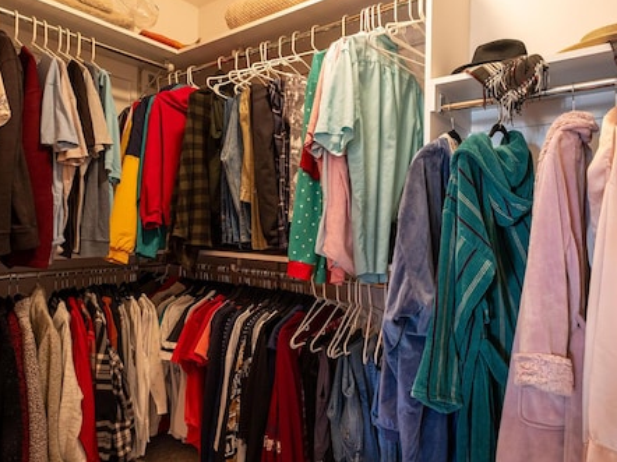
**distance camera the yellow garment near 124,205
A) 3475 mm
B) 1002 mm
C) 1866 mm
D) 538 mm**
C

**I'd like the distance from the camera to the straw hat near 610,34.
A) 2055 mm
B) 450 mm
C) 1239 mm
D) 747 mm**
C

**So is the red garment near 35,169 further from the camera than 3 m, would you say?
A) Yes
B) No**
B

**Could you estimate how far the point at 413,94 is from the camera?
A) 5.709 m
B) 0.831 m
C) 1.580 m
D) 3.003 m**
C

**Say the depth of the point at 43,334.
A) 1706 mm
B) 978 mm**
A

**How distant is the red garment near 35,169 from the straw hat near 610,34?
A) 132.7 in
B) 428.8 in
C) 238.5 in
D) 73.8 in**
D

